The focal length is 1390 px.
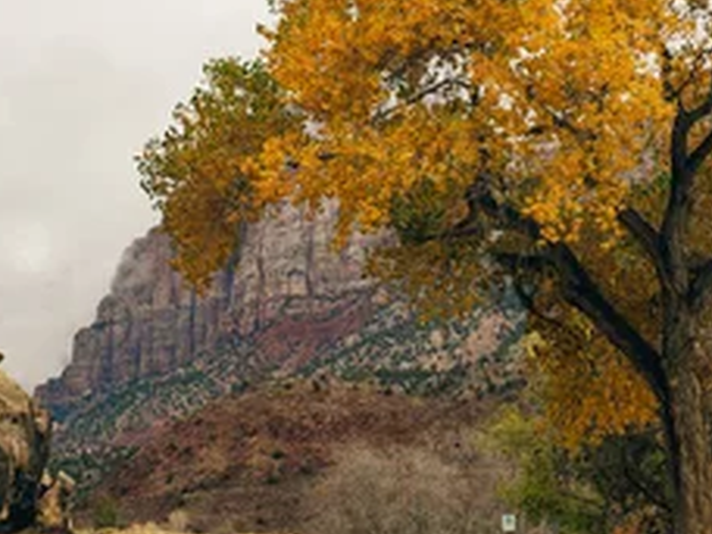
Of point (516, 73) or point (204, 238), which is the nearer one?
point (516, 73)

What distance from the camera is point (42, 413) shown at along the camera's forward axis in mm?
62293

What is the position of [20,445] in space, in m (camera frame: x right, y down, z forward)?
(-13.23, 7.04, 56.28)

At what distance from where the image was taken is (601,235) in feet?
89.5

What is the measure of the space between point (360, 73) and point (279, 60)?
4.43 feet

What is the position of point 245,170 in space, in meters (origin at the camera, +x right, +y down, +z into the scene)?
(-1.85, -1.64, 23.57)

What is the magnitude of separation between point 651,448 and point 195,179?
15.1 m

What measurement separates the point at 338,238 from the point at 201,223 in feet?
18.5

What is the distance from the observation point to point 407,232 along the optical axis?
25622mm

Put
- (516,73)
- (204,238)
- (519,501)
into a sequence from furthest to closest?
(519,501) → (204,238) → (516,73)

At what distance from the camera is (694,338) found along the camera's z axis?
2521 centimetres

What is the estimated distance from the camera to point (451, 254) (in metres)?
27.0

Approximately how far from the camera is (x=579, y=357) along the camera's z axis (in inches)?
1147

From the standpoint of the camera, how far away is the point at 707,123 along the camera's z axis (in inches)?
1136

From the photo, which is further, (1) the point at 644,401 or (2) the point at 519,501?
(2) the point at 519,501

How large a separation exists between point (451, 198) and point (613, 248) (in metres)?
5.26

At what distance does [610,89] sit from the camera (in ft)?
68.5

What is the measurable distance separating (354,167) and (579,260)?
7201 mm

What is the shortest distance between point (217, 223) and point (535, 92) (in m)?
8.34

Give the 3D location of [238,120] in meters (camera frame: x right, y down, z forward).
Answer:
(-2.15, -2.73, 25.97)

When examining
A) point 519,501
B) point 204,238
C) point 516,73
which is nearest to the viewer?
point 516,73

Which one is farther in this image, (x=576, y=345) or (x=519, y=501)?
(x=519, y=501)

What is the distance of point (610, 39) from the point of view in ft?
65.8
